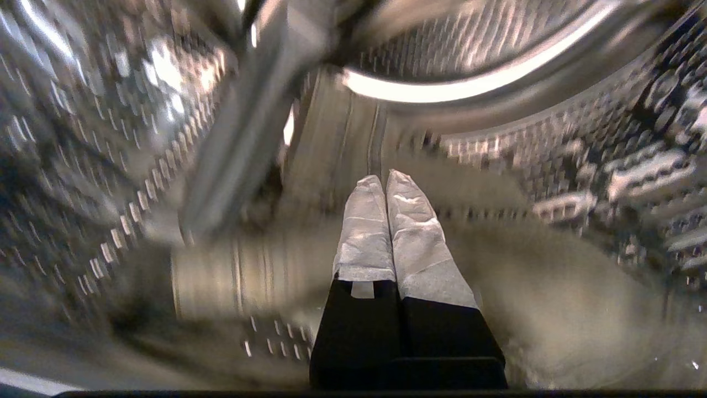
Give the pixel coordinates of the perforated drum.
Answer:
[607,182]

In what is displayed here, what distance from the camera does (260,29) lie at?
1.382 ft

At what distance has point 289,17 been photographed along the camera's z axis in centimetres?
42.6

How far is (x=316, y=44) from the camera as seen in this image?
0.450 meters
